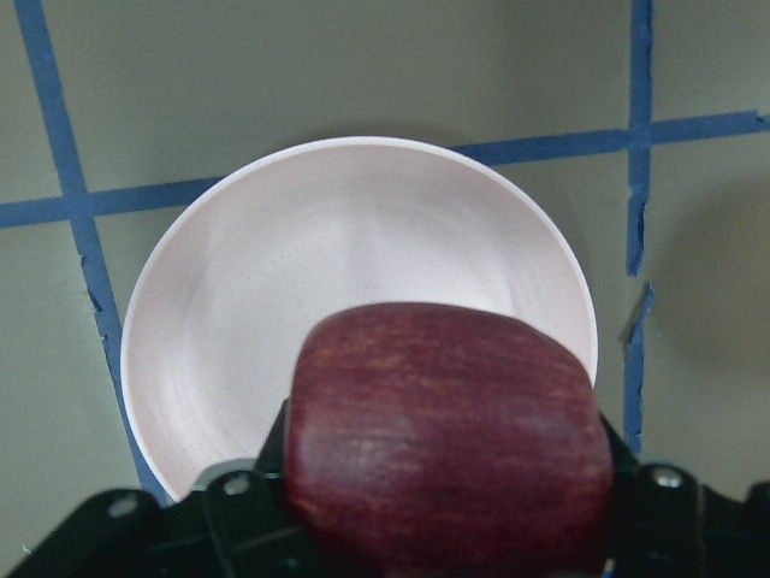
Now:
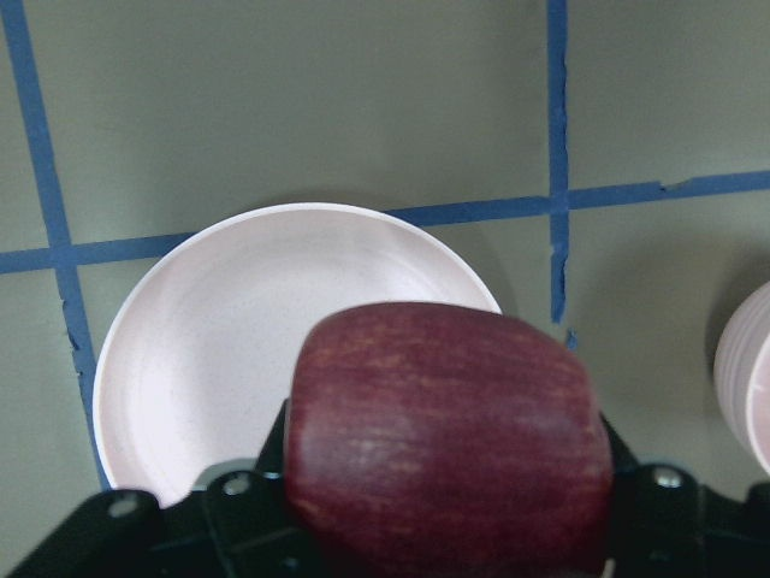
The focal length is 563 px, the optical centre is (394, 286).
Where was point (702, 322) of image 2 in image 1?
out of view
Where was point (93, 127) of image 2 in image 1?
[105, 54]
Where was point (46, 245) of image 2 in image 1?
[59, 193]
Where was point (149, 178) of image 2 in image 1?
[171, 114]
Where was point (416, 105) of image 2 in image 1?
[478, 21]
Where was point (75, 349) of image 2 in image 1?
[97, 311]
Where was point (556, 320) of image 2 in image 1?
[632, 273]
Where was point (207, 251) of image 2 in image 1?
[241, 196]
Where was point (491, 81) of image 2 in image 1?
out of view
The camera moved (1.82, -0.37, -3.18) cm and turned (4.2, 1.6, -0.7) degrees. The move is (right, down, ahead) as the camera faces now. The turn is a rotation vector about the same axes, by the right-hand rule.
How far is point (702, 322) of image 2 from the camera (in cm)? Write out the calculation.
Same point in image 1: out of view, so can't triangulate
Depth ≈ 30.9 cm
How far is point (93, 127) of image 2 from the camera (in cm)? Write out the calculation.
Same point in image 1: (105, 54)
Lens distortion: small
With the camera's turn undone = (105, 54) rotated by (-4.2, -1.6, 0.7) degrees = (96, 94)
Parallax in y = 94 − 127 = -33 px
Pixels from centre = 94 − 286 = -192 px
Depth = (focal length × move down − pixels from centre × move ahead) / parallax = (563 × (-0.37) − (-192) × (-3.18)) / (-33) = (-208.31 − 610.56) / (-33) = -818.87 / (-33) = 24.8 cm
